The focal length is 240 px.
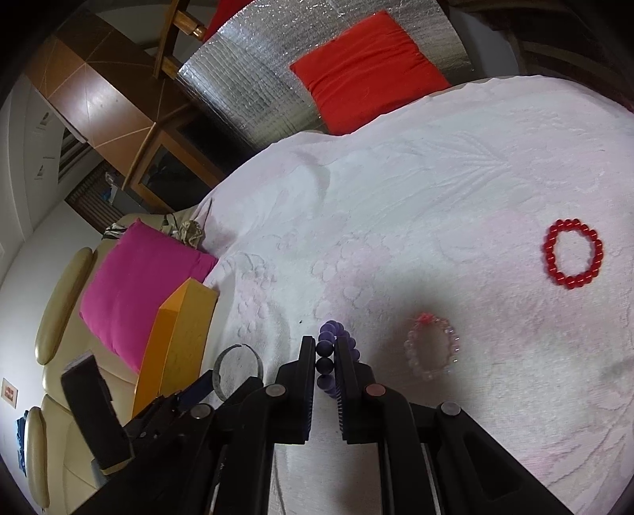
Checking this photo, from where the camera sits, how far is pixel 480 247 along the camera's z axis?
165 millimetres

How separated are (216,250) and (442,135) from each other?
61.5cm

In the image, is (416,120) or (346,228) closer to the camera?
(346,228)

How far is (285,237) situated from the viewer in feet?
1.26

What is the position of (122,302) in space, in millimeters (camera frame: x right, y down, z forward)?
(-506, 58, 466)

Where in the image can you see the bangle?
(238, 367)

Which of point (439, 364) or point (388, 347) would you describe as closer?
point (439, 364)

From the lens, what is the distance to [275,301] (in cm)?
30.8

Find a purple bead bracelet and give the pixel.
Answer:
(328,359)

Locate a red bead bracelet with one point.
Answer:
(573, 254)

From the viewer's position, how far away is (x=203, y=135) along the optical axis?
80.2 centimetres

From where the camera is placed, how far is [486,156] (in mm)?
207

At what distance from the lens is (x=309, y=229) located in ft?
1.14

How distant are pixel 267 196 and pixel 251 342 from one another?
363 mm

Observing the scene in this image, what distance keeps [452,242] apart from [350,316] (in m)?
0.11

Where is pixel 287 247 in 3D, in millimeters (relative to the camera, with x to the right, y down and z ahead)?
(-50, -49, 361)

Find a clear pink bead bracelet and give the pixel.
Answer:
[432, 351]

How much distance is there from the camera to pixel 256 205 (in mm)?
554

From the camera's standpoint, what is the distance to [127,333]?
0.45 m

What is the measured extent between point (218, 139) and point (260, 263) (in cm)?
82.4
